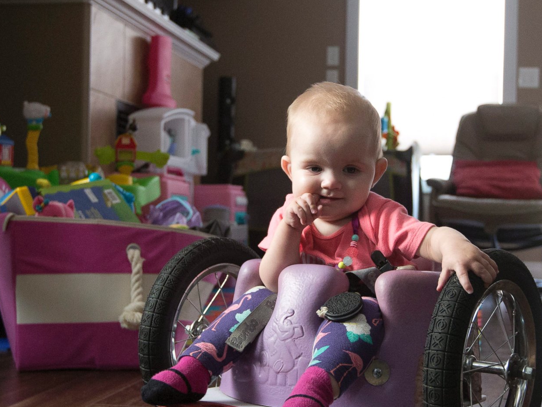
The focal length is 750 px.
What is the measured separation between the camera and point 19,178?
2.23m

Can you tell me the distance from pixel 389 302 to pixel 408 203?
2.96 metres

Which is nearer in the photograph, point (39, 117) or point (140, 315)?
point (140, 315)

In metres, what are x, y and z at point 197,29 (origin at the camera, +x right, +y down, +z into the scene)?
(-0.41, -0.98, 4.30)

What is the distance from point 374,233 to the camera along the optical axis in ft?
3.61

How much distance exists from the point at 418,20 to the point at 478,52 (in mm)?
457

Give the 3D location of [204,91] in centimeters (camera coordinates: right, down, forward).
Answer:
(-44, -75, 506)

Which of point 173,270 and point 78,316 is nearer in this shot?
point 173,270

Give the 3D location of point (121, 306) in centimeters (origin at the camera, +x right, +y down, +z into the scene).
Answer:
(-33, 23, 168)

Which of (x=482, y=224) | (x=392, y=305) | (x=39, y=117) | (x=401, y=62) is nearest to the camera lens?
(x=392, y=305)

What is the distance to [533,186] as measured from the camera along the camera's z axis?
3948 mm

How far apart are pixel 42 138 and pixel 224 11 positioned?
2416 mm

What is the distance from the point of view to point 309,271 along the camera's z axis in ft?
3.35

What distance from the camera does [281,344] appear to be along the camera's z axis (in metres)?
1.01

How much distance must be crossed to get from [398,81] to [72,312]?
3.72 m

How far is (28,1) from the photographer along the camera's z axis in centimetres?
303

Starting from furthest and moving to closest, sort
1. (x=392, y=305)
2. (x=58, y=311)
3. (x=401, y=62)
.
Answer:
(x=401, y=62), (x=58, y=311), (x=392, y=305)

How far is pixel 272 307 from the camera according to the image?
3.55 feet

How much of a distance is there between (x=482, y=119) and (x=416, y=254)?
3.43 metres

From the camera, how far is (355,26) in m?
4.95

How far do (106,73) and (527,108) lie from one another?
2.41m

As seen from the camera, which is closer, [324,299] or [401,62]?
[324,299]

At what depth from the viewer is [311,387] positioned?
885 mm
